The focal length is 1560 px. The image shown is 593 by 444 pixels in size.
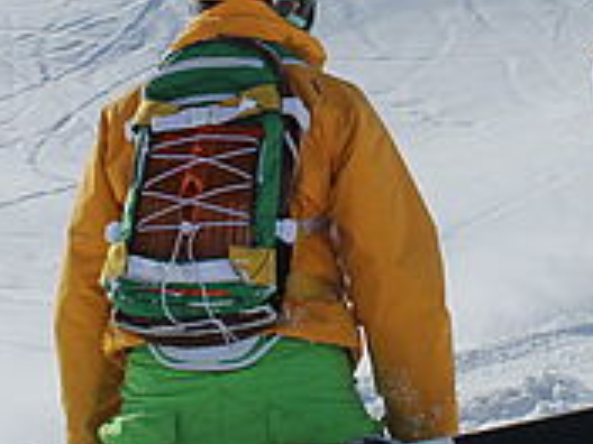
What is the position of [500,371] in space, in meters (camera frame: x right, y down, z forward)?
(0.79, 0.58, 6.02)

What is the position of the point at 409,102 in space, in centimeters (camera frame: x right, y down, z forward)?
(132, -140, 1811)

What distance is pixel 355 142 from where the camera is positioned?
319 centimetres

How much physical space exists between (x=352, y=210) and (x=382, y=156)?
13 cm

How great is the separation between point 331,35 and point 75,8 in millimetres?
3977

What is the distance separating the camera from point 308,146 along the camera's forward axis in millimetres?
3186

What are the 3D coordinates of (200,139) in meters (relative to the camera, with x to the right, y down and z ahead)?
(-0.19, -0.17, 3.18)

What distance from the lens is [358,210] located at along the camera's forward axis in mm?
3178

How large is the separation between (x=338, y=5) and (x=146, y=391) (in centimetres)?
1898

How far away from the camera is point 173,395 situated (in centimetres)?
325

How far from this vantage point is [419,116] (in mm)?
17565

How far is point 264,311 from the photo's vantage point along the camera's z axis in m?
3.15

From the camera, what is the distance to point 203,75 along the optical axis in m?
3.20

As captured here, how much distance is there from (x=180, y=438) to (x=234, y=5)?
0.91m

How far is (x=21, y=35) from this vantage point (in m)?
21.3

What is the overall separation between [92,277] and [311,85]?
2.17 ft

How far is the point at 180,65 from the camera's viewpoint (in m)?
3.24
